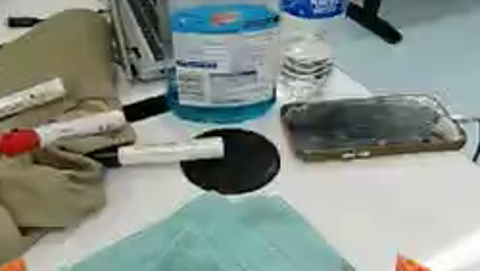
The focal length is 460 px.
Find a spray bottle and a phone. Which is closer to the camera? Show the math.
Spray bottle: pixel (219, 16), depth ≈ 38.2 cm
Phone: pixel (390, 123), depth ≈ 43.3 cm
Comparison: 38.2 < 43.3
Closer: spray bottle
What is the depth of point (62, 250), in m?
0.35
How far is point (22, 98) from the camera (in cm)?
41.9
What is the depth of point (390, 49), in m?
2.19
